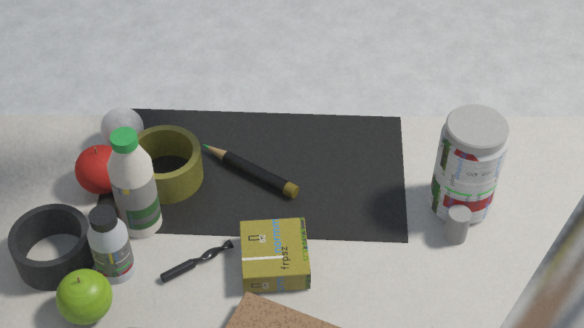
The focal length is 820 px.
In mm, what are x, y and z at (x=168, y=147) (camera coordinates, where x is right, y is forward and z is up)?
(-163, 1083, 22)

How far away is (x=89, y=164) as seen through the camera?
1.008m

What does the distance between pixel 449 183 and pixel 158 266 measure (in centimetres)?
35.8

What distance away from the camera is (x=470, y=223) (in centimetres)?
100.8

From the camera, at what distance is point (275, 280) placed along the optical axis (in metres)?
0.931

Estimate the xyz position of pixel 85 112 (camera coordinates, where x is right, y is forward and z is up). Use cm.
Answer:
(-53.5, 212.1, 13.5)

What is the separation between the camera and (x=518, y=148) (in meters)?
1.107

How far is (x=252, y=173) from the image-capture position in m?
1.055

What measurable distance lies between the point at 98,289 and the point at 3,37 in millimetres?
1639

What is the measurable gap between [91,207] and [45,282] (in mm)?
132

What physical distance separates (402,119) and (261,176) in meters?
0.229

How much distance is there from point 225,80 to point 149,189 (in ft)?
4.188

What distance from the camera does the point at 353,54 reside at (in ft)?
7.477

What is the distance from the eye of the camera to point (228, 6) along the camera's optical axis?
2428 mm

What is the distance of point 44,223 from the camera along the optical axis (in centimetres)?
98.5

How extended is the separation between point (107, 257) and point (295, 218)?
8.83 inches

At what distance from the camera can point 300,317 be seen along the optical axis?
897 mm

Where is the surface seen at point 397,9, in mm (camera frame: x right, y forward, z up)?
(310, 2416, 452)
